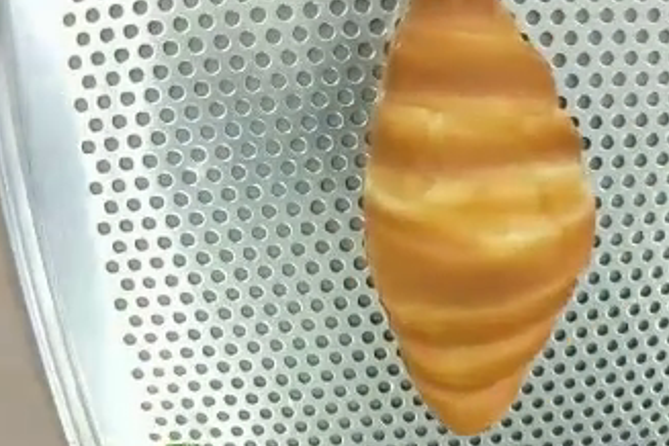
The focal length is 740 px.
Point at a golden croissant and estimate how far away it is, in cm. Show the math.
Pixel: (481, 209)
Opposite edges: (365, 201), (592, 201)
Apparent size = 592 - 365 = 227 px
True size ≈ 6.4 cm
Distance = focal length * true size / apparent size = 740 * 6.4 / 227 = 20.9 cm
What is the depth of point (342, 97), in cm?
22.9
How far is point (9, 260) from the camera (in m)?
0.236
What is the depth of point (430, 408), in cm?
24.6
